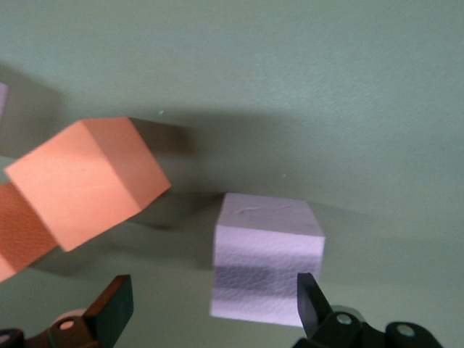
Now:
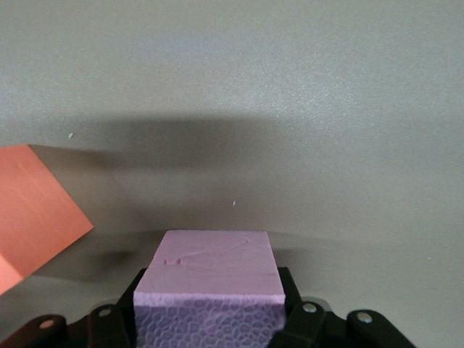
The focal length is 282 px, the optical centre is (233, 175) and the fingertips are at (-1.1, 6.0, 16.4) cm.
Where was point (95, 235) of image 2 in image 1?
[171, 192]
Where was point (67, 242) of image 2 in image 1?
[158, 193]
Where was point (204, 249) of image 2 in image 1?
[259, 206]
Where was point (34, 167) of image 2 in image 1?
[133, 134]
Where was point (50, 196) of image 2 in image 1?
[145, 157]
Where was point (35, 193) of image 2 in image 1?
[137, 153]
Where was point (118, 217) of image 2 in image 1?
[190, 180]
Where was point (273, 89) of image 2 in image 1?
[325, 86]
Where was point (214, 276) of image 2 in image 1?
[271, 222]
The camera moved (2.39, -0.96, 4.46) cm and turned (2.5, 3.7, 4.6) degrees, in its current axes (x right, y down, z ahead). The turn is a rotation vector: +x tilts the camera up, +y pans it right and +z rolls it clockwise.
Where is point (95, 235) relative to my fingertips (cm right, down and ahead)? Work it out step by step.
Same point in image 1: (171, 192)
Lens distortion: small
Without the rotation = (171, 192) rotated by (-2.5, -3.7, -4.6) degrees = (153, 211)
Shift in x = 153 - 95 = 58 px
Pixels from centre = 153 - 233 = -80 px
Depth = (focal length × move right - pixels from centre × move ahead) / shift = (282 × 2.39 - (-80) × 4.46) / 58 = (673.98 - (-356.8)) / 58 = 1030.78 / 58 = 17.8 cm
Right of the camera = (x - centre x) × depth / focal length = (95 - 233) × 17.8 / 282 = -8.7 cm
Down from the camera = (y - centre y) × depth / focal length = (235 - 175) × 17.8 / 282 = 3.8 cm
From the fingertips = (right, down, depth) - fingertips = (-8.7, 3.8, 17.8) - (-1.1, 6.0, 16.4) = (-7.6, -2.2, 1.4) cm
Between the fingers? no
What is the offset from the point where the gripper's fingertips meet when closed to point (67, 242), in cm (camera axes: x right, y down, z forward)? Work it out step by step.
Same point in image 1: (158, 193)
Lens distortion: small
Without the rotation = (158, 193) rotated by (-2.5, -3.7, -4.6) degrees = (140, 213)
Shift in x = 140 - 67 = 73 px
Pixels from centre = 140 - 233 = -93 px
Depth = (focal length × move right - pixels from centre × move ahead) / shift = (282 × 2.39 - (-93) × 4.46) / 73 = (673.98 - (-414.78)) / 73 = 1088.76 / 73 = 14.9 cm
Right of the camera = (x - centre x) × depth / focal length = (67 - 233) × 14.9 / 282 = -8.8 cm
Down from the camera = (y - centre y) × depth / focal length = (242 - 175) × 14.9 / 282 = 3.5 cm
From the fingertips = (right, down, depth) - fingertips = (-8.8, 3.5, 14.9) - (-1.1, 6.0, 16.4) = (-7.7, -2.5, -1.5) cm
Between the fingers? no
